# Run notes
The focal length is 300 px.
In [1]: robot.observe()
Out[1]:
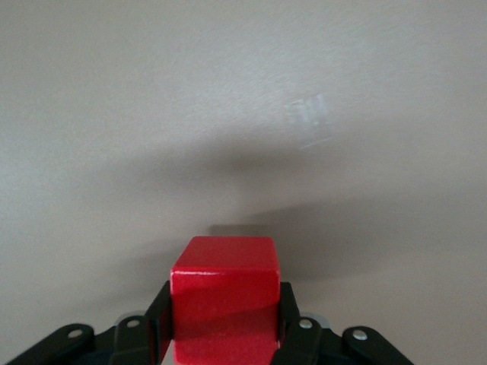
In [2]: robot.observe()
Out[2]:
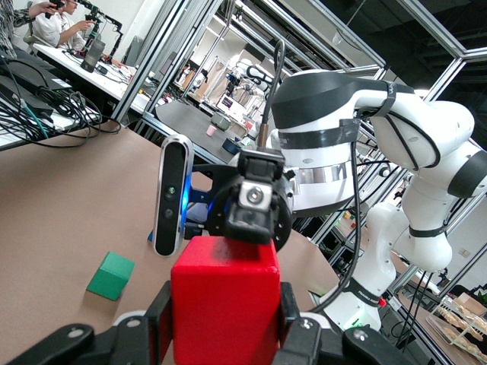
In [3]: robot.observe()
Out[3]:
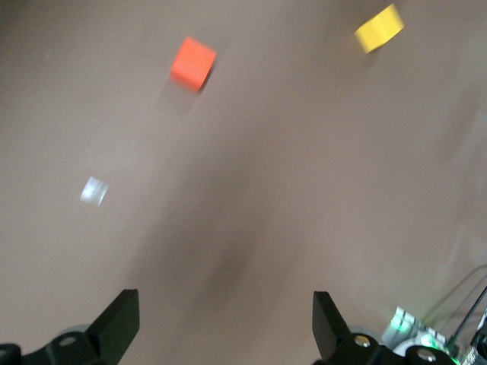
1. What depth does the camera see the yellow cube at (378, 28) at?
Approximately 542 millimetres.
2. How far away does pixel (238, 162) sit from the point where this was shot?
That's 510 millimetres.
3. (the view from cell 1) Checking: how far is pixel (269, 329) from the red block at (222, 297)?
Around 26 millimetres.
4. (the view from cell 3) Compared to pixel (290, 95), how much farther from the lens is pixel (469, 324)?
177 millimetres, approximately.
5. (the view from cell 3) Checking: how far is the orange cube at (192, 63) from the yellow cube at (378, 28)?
The distance is about 361 millimetres.
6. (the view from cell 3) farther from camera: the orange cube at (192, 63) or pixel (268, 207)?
That's pixel (268, 207).
